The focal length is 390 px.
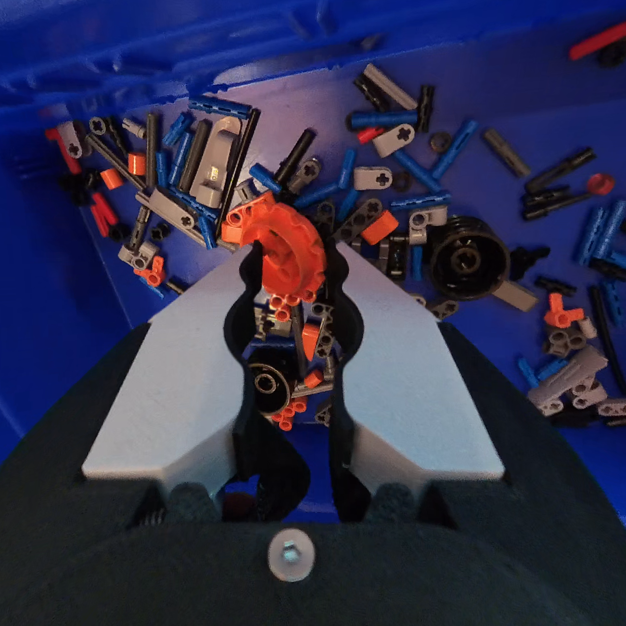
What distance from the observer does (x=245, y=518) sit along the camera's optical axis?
0.143 m

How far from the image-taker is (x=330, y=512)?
0.646 ft

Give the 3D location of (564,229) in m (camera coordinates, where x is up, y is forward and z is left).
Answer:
(0.035, 0.161, -0.102)

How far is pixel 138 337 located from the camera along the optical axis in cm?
8.8

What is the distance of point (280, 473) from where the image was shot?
14.4 centimetres

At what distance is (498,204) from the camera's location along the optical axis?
0.521ft

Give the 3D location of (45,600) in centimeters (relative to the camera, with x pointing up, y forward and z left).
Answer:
(-3.3, 4.6, 3.1)

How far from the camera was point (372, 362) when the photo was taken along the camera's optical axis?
84 mm

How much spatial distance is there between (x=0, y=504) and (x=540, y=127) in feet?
0.602

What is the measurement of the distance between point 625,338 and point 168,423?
202 millimetres

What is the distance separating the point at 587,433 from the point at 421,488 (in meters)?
0.187

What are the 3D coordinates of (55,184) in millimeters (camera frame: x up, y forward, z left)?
(59, 166, 117)

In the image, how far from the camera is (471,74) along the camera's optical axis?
0.136 meters

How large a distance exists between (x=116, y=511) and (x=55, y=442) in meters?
0.019

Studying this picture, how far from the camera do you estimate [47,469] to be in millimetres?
63

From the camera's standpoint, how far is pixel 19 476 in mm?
62
